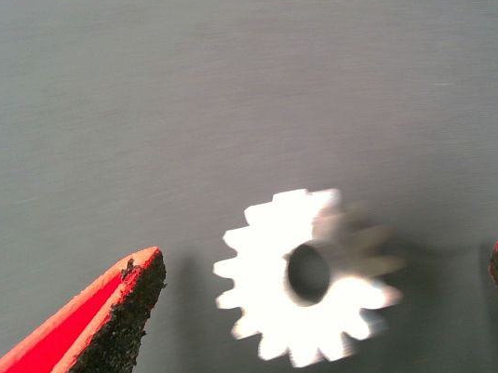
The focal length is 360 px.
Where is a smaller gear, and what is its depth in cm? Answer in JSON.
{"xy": [302, 270], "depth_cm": 10.6}
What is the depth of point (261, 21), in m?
0.13
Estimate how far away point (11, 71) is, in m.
0.13
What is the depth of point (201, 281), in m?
0.11
